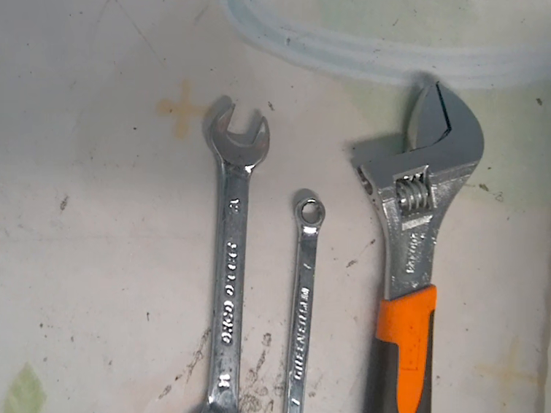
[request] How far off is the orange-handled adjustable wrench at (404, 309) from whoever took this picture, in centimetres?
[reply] 21.6 cm
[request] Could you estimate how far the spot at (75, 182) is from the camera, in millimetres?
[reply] 203 mm
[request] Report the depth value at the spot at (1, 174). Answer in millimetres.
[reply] 198 mm
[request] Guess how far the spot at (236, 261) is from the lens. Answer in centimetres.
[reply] 21.2 cm
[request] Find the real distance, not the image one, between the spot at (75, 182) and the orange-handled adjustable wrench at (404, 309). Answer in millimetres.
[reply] 149 mm
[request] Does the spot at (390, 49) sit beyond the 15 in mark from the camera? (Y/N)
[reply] N
